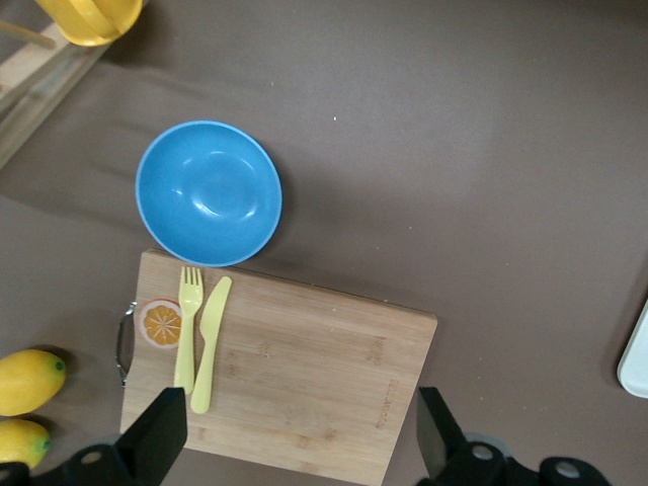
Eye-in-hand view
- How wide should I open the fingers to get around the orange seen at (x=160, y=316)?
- Approximately 4.7 centimetres.
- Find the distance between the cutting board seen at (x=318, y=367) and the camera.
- Estimated at 44.9 centimetres.
